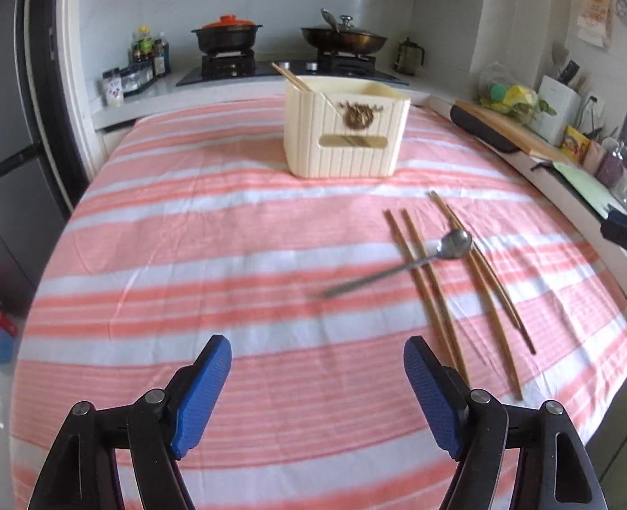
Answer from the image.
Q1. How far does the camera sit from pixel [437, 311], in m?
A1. Approximately 0.236m.

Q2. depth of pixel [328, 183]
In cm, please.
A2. Approximately 37.4cm.

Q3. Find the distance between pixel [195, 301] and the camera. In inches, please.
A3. Approximately 9.0in.

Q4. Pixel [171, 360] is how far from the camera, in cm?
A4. Approximately 18.7cm.

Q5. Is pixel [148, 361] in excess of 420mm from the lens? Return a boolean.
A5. False

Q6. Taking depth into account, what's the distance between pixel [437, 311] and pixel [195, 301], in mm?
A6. Approximately 219mm.

